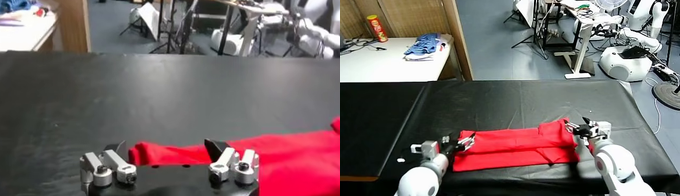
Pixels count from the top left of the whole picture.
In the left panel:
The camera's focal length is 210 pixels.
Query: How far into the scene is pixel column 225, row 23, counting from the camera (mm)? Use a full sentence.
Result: Measured from the camera, pixel column 225, row 23 is 2378 mm away.
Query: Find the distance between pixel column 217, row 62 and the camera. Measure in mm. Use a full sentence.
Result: Pixel column 217, row 62 lies at roughly 606 mm from the camera.
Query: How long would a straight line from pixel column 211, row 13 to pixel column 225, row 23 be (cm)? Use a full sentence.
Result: Taking depth into account, pixel column 211, row 13 and pixel column 225, row 23 are 161.8 cm apart.
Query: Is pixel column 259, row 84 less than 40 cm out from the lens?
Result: no
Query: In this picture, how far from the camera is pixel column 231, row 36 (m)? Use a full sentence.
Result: The range from the camera to pixel column 231, row 36 is 2.803 m.
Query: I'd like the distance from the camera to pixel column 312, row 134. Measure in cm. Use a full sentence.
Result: Measured from the camera, pixel column 312, row 134 is 36.9 cm away.
